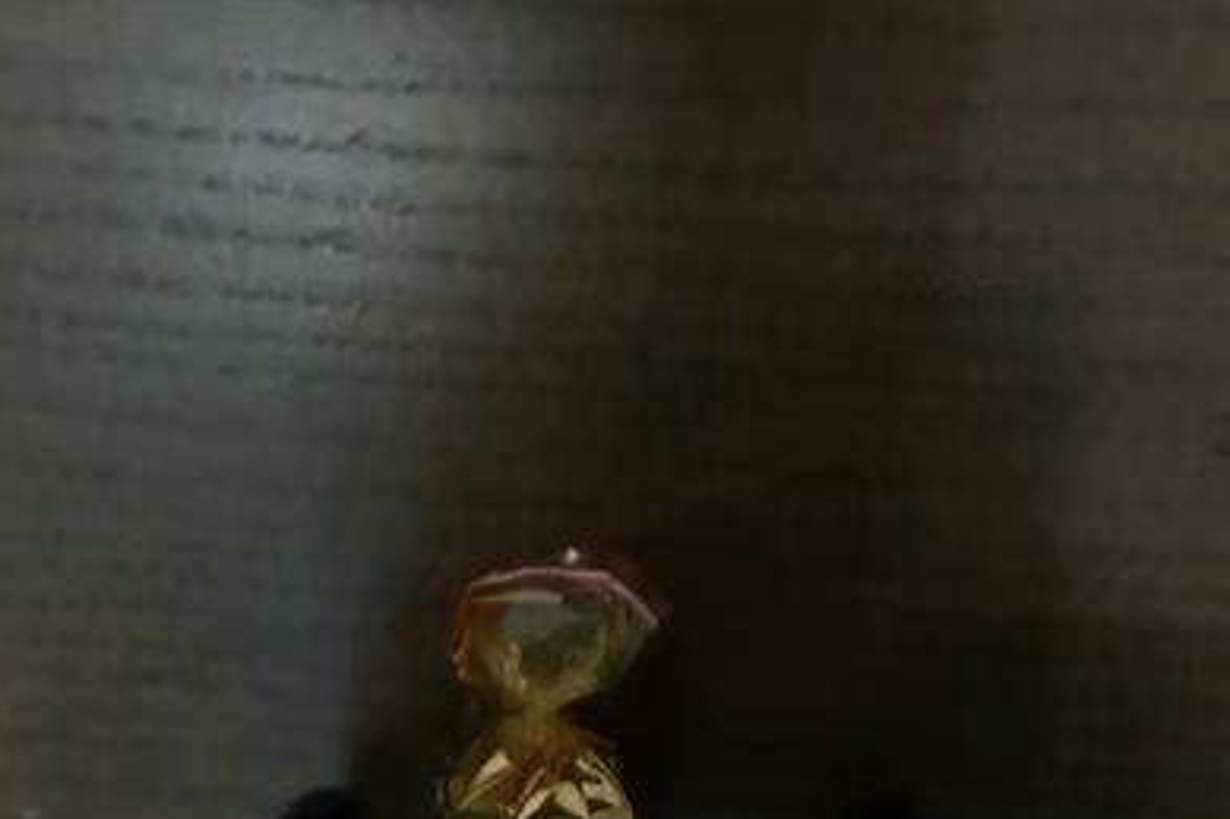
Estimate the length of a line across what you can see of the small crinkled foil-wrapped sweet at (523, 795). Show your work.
True size ~ 1.6 cm
Edge pixels: (441, 785), (639, 809)
Apparent size = sqrt((639 - 441)**2 + (809 - 785)**2) = 199 px
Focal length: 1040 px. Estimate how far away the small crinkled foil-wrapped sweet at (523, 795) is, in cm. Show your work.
Distance = focal length * true size / apparent size = 1040 * 1.6 / 199 = 8.4 cm
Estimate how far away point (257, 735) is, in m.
0.10
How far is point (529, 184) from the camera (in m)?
0.09
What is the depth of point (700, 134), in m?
0.08
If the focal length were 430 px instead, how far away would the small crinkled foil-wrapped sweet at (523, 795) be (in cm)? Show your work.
Distance = focal length * true size / apparent size = 430 * 1.6 / 199 = 3.5 cm
